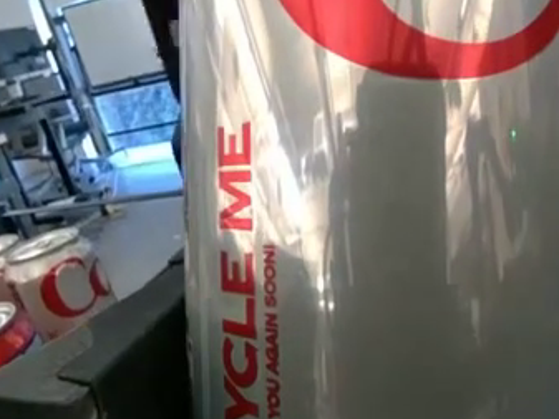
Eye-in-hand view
[INFO] viewer distance to pixel (32, 42): 420.5 cm
[INFO] pixel (352, 194) depth value: 6.5 cm
[INFO] proximity winner pixel (24, 28) vs pixel (301, 416): pixel (301, 416)
